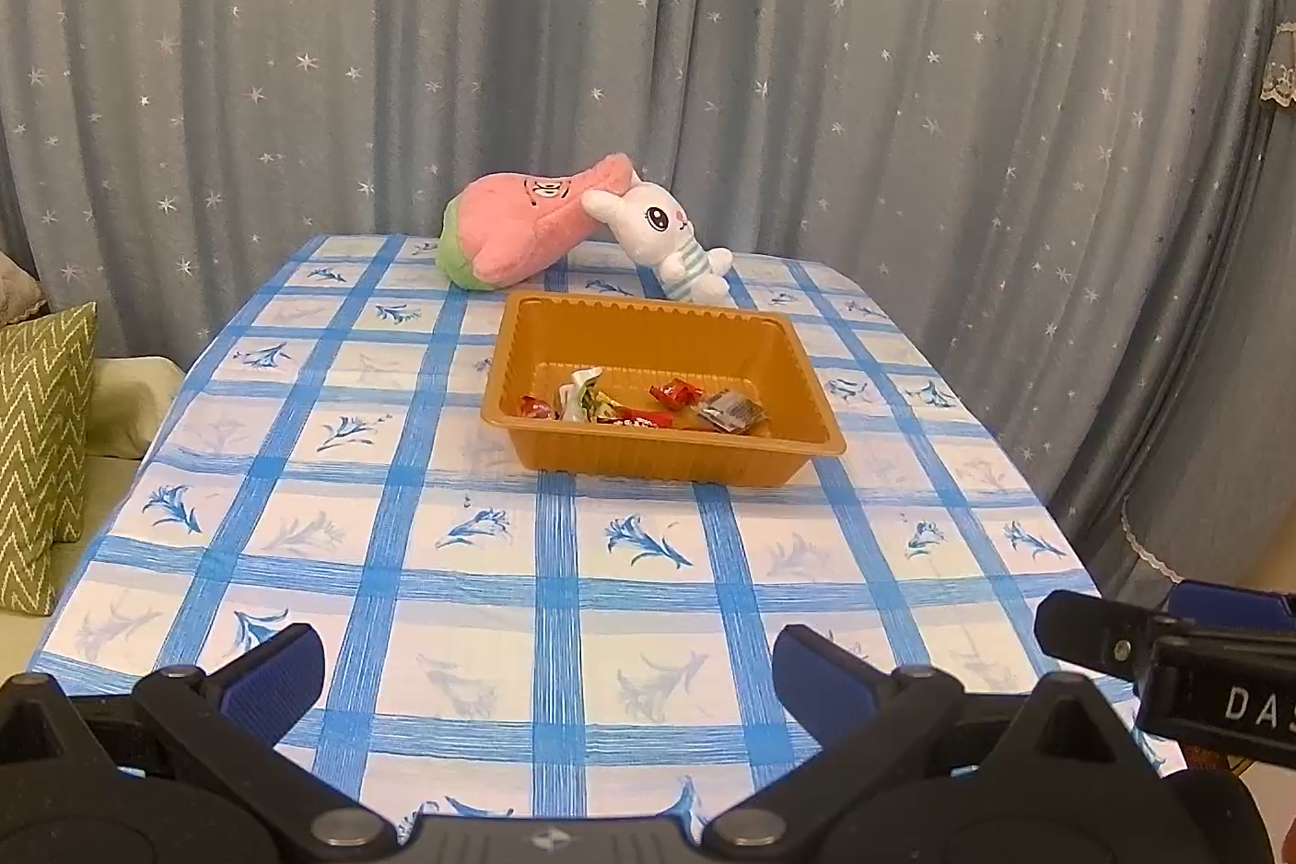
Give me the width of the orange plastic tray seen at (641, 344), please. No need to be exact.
Approx. 27 cm.

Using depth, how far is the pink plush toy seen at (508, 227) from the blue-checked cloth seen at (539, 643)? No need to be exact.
Approx. 49 cm.

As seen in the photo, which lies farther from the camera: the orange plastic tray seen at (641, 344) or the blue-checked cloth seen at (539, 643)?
The orange plastic tray.

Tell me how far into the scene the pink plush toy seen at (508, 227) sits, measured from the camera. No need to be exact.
Approx. 72 cm.

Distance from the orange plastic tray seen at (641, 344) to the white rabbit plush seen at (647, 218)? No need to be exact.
Approx. 17 cm.

